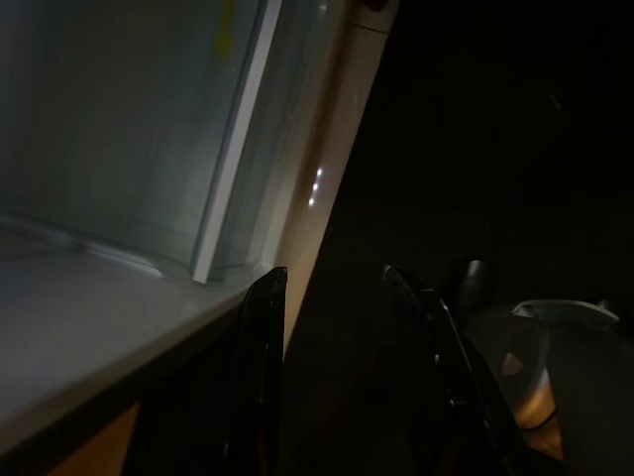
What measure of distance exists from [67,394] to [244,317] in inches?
5.50

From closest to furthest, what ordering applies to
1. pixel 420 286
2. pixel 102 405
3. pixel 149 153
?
pixel 420 286
pixel 102 405
pixel 149 153

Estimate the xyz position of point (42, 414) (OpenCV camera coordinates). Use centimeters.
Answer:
(-11.0, 7.0, 15.8)

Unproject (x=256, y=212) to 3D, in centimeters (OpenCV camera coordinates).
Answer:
(-8.6, -3.2, 54.3)

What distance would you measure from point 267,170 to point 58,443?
1.352 ft

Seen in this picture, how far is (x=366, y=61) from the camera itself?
660 mm

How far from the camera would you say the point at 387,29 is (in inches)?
25.93

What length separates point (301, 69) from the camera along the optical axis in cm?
55.7

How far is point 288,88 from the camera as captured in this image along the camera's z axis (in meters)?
0.522

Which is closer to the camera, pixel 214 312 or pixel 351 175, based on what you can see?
pixel 214 312

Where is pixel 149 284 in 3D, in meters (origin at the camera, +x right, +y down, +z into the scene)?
(-0.142, 0.040, 0.335)

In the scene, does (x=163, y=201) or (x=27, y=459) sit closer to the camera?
(x=27, y=459)

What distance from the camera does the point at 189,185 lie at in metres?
0.581

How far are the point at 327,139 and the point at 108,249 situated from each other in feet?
1.303

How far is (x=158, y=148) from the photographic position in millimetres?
561

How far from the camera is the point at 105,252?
0.367 metres

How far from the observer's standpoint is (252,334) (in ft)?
0.252

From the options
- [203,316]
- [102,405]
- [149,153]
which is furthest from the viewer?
[149,153]

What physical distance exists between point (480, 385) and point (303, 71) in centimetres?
55.8

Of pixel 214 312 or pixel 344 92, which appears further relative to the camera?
pixel 344 92

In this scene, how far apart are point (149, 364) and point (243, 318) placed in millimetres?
175

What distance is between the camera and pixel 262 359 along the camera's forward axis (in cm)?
7.1

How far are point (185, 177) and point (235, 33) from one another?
21.8 cm
